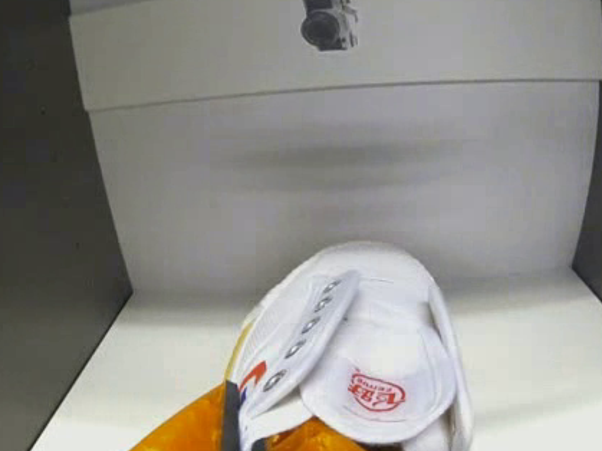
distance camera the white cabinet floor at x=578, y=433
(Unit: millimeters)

About 193 mm

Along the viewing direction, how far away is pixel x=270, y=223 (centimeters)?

About 31.0 cm

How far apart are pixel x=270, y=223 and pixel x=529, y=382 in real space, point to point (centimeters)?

About 20.0 cm

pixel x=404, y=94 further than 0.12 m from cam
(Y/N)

Y

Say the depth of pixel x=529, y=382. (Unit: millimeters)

About 234 mm

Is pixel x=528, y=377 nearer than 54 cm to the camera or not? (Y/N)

Y

